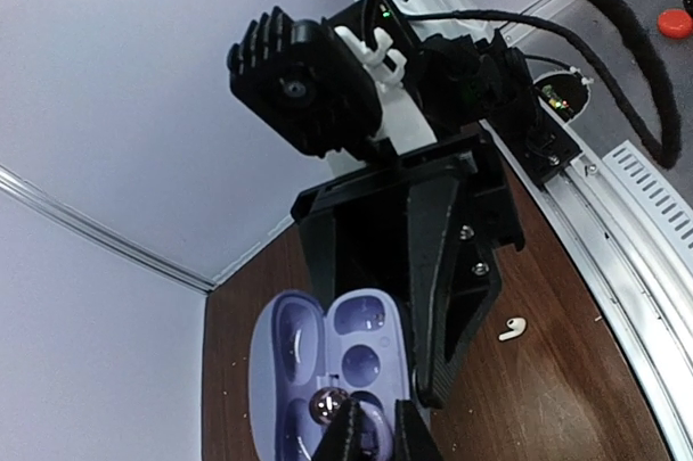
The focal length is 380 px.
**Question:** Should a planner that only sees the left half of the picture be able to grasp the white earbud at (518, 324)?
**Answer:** no

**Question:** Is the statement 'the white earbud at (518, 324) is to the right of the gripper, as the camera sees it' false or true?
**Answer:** true

